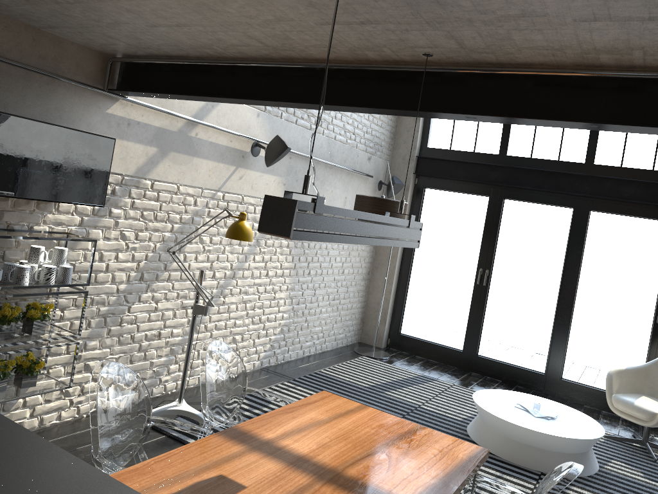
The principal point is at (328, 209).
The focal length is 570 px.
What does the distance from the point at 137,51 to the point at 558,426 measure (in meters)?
4.24

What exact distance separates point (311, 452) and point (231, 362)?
0.87 metres

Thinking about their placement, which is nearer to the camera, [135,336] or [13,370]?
[13,370]

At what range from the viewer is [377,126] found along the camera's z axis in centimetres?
731

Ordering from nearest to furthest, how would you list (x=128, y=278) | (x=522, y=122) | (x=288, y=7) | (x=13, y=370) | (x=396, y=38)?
(x=288, y=7)
(x=396, y=38)
(x=522, y=122)
(x=13, y=370)
(x=128, y=278)

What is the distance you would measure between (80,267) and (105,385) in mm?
1691

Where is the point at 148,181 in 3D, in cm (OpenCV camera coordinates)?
(-133, -21, 418)

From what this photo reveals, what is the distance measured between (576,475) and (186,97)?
110 inches

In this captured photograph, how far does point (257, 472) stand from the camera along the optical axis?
2.09 m

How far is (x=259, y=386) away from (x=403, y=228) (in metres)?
3.39

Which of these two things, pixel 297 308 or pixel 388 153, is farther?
pixel 388 153

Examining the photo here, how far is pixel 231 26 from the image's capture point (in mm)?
2588

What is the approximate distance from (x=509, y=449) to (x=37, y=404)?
3.50 metres

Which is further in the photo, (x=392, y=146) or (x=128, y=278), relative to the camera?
(x=392, y=146)

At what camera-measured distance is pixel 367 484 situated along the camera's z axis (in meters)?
2.14

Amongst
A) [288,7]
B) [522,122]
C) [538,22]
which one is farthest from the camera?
[522,122]

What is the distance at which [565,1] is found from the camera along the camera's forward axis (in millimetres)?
1731

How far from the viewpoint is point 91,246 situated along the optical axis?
151 inches

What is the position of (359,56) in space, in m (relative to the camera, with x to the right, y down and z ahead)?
(0.15, -0.73, 2.73)

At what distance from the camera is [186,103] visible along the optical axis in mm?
4380

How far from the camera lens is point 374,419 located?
285cm

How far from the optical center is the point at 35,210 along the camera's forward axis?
3.45 metres

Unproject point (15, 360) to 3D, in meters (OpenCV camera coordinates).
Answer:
(-1.81, 0.87, 3.29)
